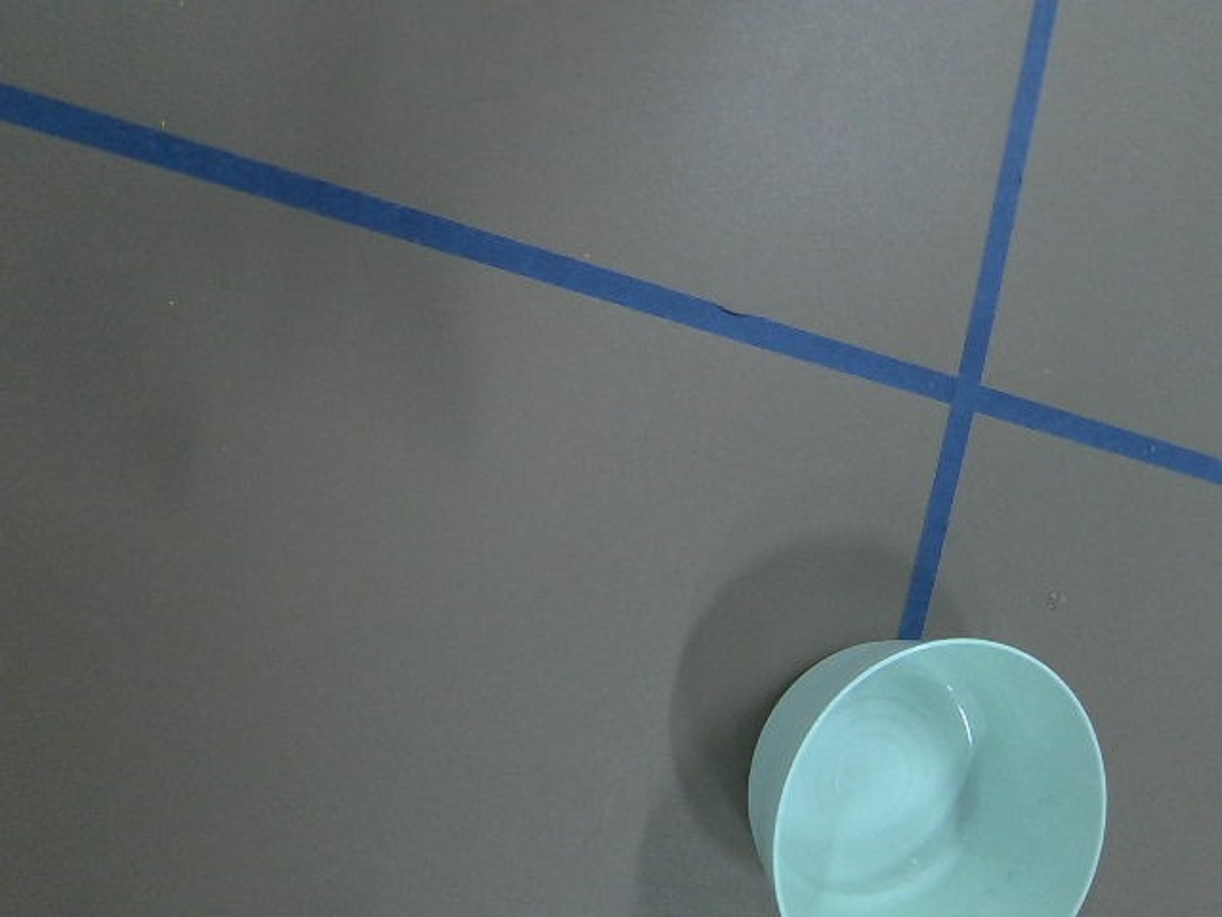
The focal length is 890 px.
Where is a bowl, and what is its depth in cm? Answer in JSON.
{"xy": [927, 774], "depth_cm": 31.4}
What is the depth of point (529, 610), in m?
0.28
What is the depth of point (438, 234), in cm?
27.2
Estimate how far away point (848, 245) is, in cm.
30.5
